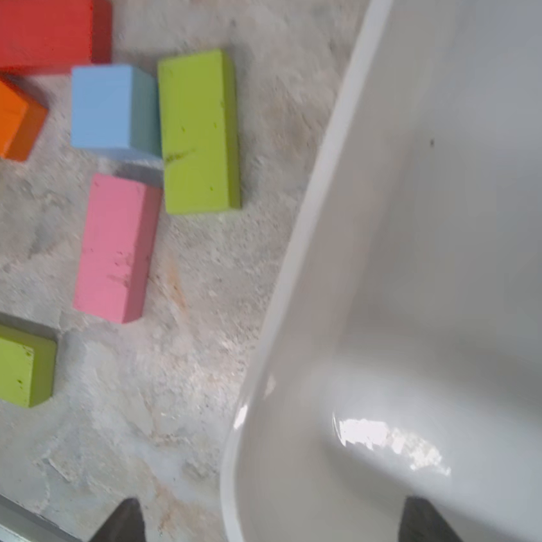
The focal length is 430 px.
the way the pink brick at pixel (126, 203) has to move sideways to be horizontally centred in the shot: right.
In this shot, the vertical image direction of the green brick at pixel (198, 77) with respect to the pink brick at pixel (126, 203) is up.
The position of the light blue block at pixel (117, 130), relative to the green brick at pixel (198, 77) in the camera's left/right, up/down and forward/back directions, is 3.3cm left, 2.2cm down and 0.4cm back.
